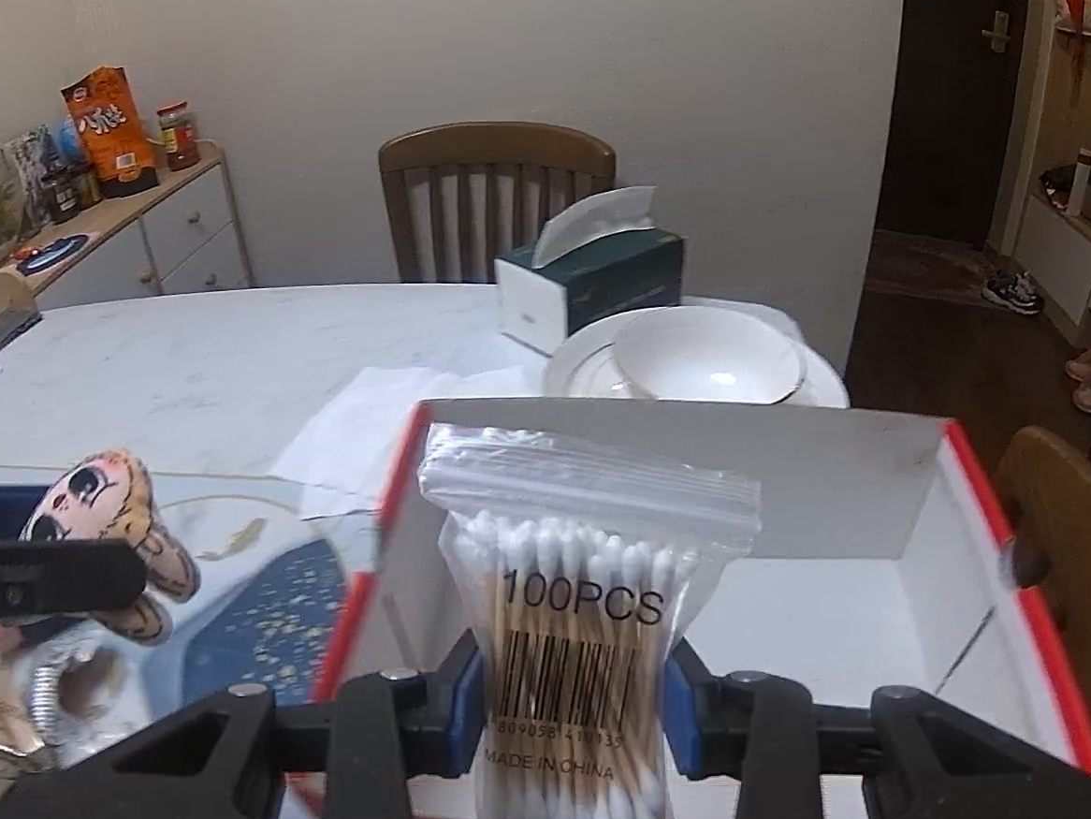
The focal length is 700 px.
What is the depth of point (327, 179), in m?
1.210
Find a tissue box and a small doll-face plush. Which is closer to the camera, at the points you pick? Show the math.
Tissue box: at (619, 271), depth: about 54.1 cm
Small doll-face plush: at (105, 499), depth: about 15.7 cm
Compare the depths: 15.7 < 54.1
Closer: small doll-face plush
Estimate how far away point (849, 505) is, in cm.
36.4
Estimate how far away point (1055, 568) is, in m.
0.426
